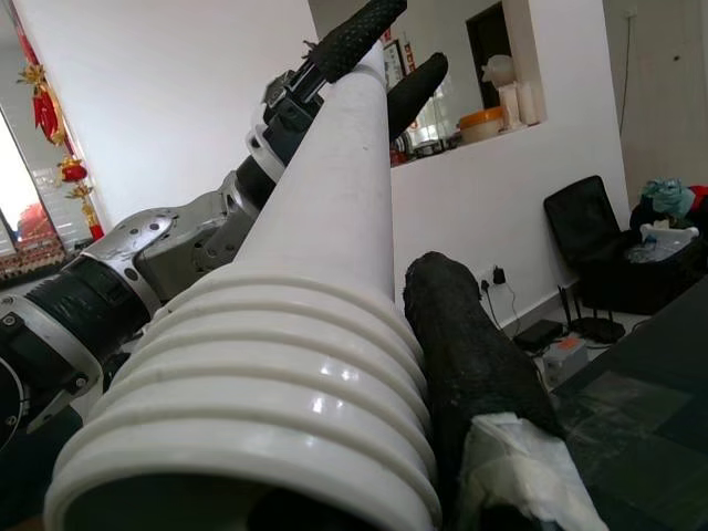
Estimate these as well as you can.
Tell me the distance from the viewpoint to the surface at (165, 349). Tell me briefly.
Somewhere near 7.5 centimeters.
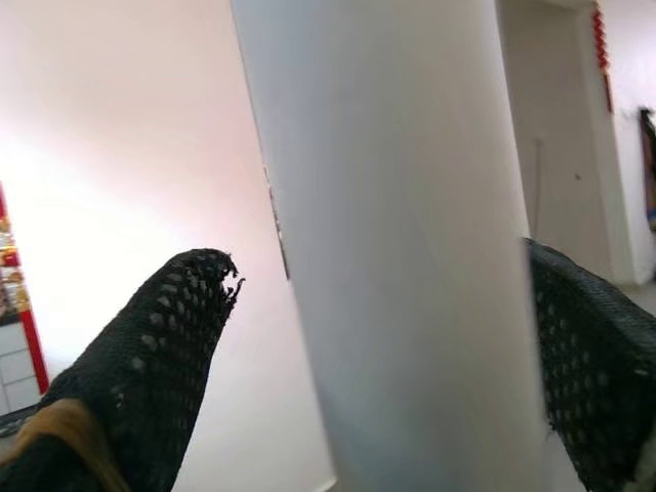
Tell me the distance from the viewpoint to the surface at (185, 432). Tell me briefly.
Somewhere near 6.8 centimeters.
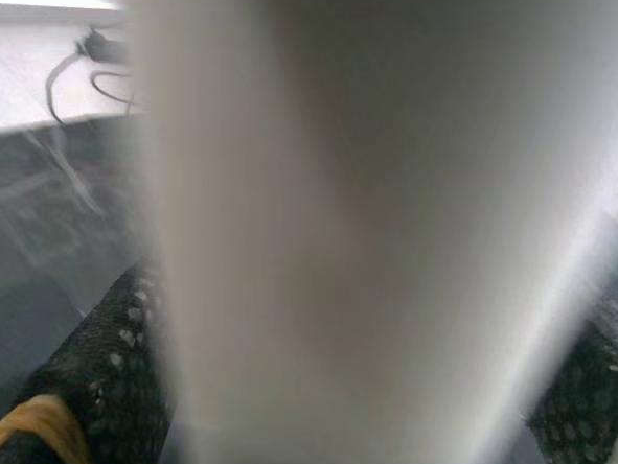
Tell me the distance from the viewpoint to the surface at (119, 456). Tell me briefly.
Somewhere near 6.2 centimeters.
